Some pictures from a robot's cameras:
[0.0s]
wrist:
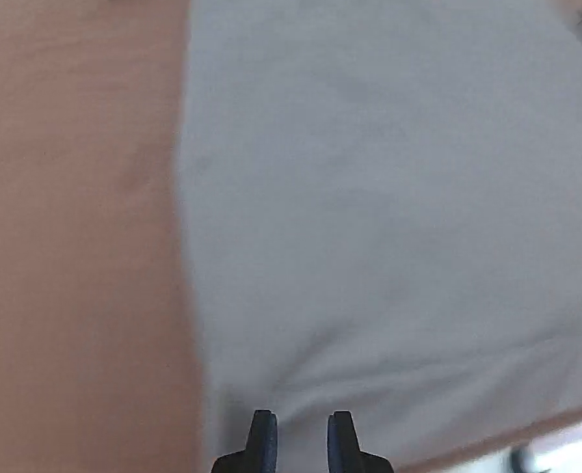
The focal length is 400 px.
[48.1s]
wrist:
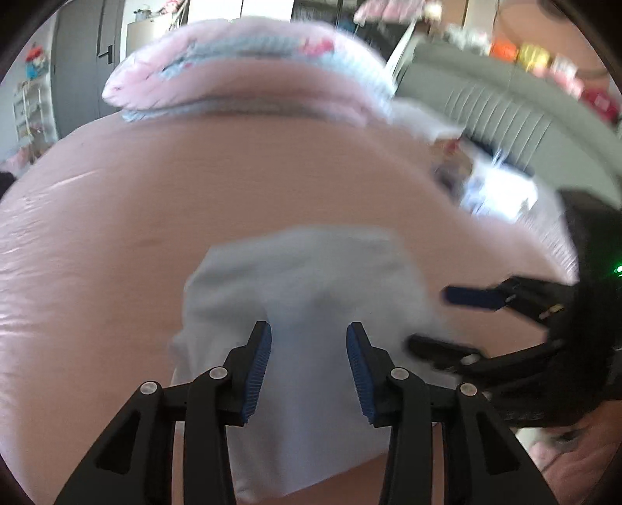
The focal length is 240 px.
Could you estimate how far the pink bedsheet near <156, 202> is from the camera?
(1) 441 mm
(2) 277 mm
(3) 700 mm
(2)

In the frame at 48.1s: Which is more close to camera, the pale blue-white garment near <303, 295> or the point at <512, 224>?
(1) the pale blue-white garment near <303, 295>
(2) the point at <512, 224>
(1)

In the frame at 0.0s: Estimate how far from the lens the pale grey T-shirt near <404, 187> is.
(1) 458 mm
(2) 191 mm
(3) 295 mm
(2)

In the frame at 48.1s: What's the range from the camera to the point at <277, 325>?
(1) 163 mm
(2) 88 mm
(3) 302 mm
(1)

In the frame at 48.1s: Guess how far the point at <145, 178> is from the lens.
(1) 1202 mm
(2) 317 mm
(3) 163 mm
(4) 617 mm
(2)

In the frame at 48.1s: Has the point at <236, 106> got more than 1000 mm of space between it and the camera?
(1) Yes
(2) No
(2)

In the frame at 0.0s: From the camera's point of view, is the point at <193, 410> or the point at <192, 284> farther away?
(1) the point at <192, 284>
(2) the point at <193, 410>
(1)

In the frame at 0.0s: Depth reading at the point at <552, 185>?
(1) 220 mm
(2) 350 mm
(1)

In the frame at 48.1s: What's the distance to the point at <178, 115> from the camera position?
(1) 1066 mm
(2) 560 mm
(2)

